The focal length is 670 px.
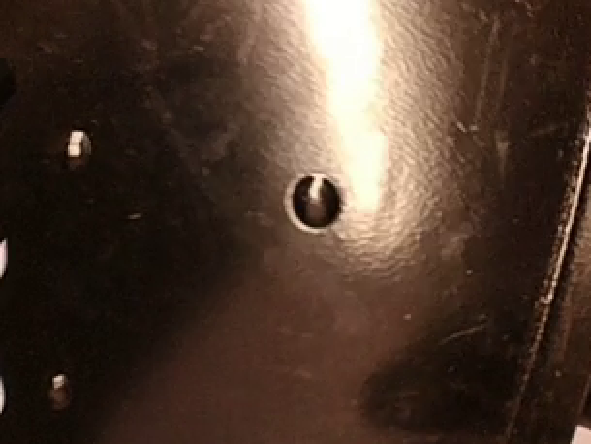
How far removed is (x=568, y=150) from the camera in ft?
0.354

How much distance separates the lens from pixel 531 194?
0.112 metres

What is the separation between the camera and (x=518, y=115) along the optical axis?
113mm

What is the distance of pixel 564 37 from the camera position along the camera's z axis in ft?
0.351
